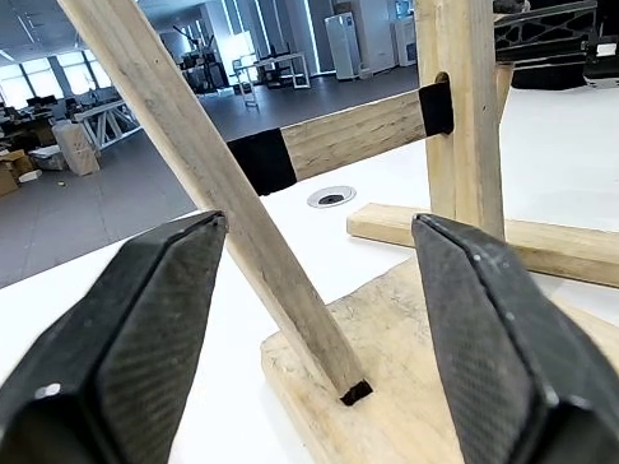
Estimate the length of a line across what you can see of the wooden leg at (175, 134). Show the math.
Actual span: about 2.1 cm
Edges: (156, 147), (206, 116)
Span in the image = sqrt((206 - 156)^2 + (147 - 116)^2) = 59 px
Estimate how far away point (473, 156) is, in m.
0.19
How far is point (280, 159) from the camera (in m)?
0.16
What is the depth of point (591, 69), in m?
0.23
